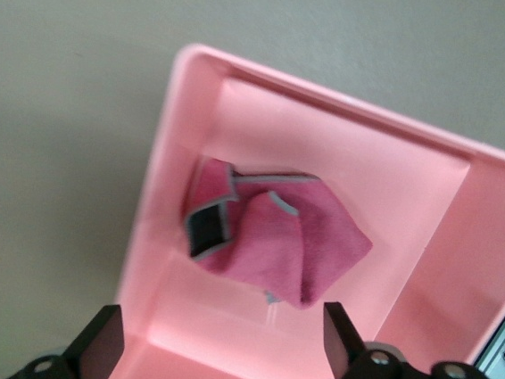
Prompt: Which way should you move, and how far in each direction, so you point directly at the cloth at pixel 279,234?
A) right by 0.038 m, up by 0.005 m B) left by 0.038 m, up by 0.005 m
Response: A)

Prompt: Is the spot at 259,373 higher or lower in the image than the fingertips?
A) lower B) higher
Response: A)

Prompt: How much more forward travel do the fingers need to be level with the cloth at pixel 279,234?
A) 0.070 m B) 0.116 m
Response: B)

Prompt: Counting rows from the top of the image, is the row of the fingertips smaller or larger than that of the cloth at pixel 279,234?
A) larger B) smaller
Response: A)

